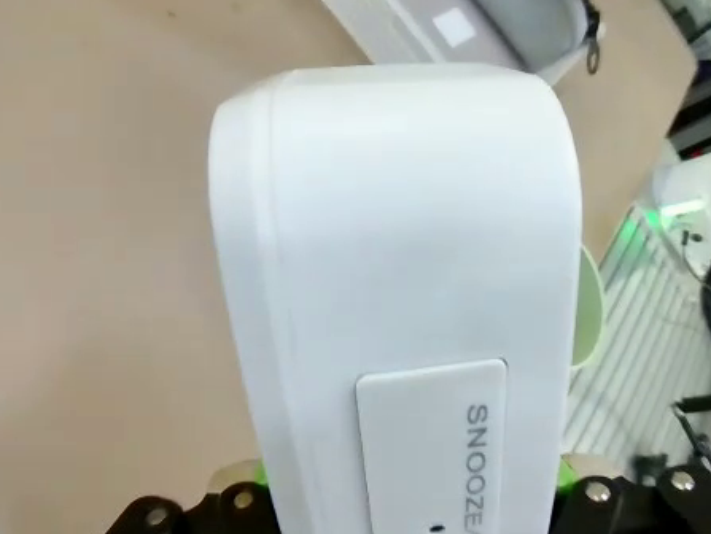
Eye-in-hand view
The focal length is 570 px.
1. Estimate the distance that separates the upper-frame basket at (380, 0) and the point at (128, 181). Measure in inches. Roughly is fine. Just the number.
10
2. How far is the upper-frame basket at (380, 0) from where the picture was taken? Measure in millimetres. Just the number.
440
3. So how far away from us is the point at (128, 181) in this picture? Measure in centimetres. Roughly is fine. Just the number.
36
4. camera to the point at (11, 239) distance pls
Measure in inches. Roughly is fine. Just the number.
12
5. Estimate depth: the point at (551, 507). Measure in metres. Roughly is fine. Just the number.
0.09
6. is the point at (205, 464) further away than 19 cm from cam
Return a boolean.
True
